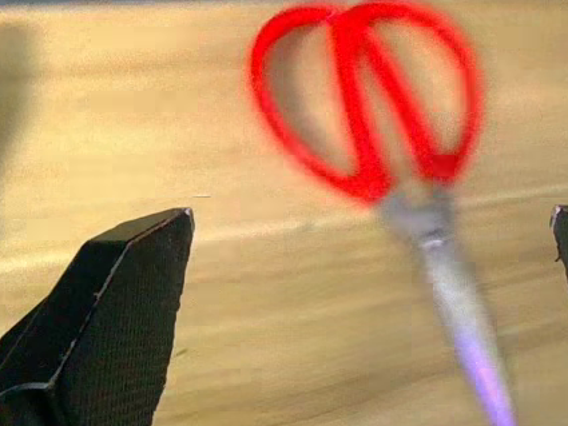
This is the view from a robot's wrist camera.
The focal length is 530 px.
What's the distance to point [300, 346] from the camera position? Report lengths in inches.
6.2 inches or so.
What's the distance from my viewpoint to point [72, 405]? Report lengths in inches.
Its depth is about 2.5 inches.
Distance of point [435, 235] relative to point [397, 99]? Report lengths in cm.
It comes to 5.5 centimeters.
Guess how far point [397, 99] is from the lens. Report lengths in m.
The depth is 0.194 meters.
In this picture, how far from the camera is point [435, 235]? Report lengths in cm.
The depth is 17.5 centimeters.
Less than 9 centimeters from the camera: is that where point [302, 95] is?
no
